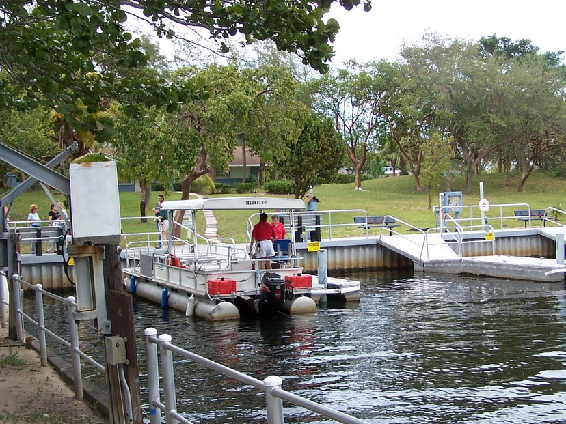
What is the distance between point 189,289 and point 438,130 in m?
41.0

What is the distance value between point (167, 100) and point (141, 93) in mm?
405

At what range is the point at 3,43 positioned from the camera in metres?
11.0

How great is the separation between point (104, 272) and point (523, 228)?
32612mm

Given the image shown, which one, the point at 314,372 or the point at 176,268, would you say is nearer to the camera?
the point at 314,372

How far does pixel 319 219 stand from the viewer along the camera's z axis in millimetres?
26911

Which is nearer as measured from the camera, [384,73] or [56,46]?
[56,46]

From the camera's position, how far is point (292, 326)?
17.4m

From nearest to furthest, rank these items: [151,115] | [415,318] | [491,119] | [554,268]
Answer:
[415,318]
[554,268]
[151,115]
[491,119]

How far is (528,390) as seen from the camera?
10.9 metres

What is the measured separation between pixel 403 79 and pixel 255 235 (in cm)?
3992

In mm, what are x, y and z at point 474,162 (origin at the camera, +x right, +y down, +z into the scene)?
(15483, -3987, 57408)

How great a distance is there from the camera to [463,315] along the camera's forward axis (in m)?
18.2

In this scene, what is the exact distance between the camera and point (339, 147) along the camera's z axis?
50.4 m

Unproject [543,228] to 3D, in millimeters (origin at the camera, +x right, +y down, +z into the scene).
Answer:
(12373, 778, 33473)

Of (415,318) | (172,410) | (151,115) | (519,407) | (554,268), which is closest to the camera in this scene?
(172,410)

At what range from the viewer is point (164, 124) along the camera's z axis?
30.9 metres

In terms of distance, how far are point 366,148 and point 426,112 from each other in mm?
5831

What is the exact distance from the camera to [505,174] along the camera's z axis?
65.3m

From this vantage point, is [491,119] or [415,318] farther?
[491,119]

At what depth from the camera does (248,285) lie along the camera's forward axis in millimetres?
18854

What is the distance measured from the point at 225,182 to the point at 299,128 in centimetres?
3821

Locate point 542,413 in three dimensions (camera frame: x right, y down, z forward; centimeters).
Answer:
(359, 279, 971)
